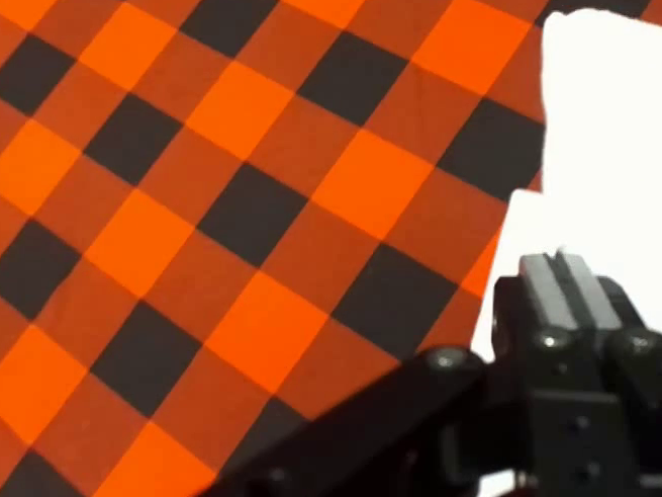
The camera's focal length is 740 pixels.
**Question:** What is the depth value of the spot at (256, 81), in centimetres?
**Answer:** About 37.9 centimetres from the camera.

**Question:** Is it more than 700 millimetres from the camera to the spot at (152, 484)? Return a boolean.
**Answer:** false

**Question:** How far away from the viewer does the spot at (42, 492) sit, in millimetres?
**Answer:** Roughly 350 millimetres from the viewpoint.

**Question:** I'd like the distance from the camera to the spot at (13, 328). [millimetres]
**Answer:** Depth: 381 millimetres.

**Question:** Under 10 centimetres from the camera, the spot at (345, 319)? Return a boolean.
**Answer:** false

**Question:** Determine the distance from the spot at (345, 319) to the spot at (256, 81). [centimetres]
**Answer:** I'd say 13.4 centimetres.

